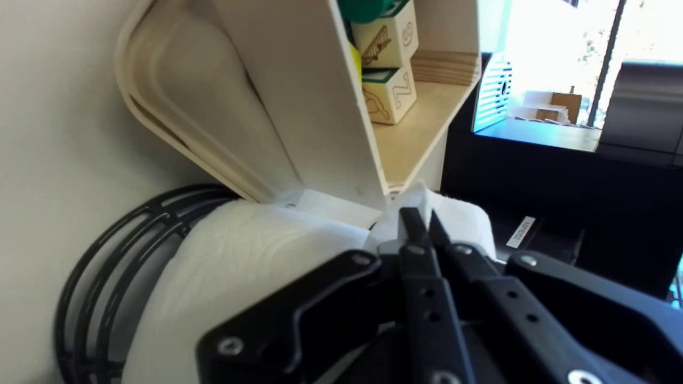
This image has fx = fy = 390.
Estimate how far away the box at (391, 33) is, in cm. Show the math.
True span ≈ 3.9 cm
Edge pixels: (354, 38), (416, 31)
Apparent span = √((416 − 354)² + (38 − 31)²) = 62 px
Distance from the camera = focal length × true span ÷ apparent span = 390 × 3.9 ÷ 62 = 24.5 cm
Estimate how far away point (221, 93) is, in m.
0.183
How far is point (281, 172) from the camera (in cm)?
23.2
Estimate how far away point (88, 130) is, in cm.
20.1
